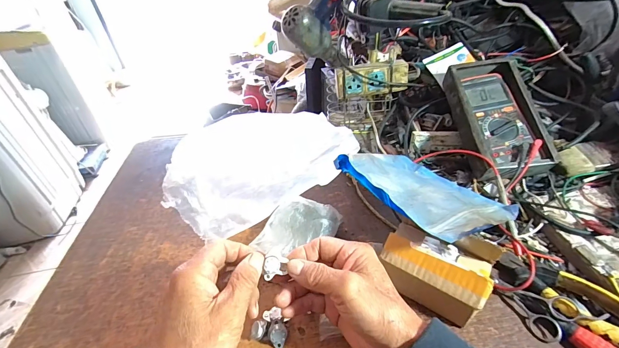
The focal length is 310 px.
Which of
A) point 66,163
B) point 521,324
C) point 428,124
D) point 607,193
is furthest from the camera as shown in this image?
point 66,163

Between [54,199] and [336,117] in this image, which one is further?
[54,199]

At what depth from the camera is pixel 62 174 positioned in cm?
178.3

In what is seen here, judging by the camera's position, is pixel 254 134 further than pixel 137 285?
Yes

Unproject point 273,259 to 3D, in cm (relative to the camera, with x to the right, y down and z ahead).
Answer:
(-3.5, 8.3, 29.8)

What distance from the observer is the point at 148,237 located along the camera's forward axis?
448mm

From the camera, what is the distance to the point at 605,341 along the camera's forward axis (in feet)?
0.978

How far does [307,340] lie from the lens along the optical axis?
1.074ft

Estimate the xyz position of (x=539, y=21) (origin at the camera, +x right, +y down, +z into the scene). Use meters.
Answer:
(0.491, -0.326, 0.655)

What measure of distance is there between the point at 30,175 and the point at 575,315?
2.083 m

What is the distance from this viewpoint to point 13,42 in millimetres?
1754

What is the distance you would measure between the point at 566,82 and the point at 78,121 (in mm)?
2640

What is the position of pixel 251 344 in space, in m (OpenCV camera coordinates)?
(-0.062, 0.182, 0.326)

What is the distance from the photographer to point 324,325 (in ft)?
1.101

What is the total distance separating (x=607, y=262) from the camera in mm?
358

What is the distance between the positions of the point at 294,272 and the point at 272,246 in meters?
0.128

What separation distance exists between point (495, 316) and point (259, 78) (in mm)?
2703

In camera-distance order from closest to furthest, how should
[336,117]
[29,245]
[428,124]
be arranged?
[428,124] < [336,117] < [29,245]

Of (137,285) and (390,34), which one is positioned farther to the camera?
(390,34)

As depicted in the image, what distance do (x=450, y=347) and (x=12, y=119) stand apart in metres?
2.031

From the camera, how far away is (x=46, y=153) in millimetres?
1680

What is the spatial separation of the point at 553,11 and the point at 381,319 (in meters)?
0.913

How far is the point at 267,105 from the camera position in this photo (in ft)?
7.586
